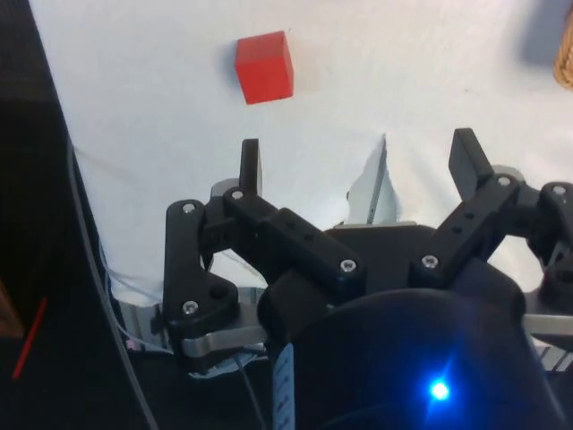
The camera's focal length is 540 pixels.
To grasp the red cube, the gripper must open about 0.06 m.
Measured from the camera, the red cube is 0.52 m away.
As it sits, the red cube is 0.06 m tall.
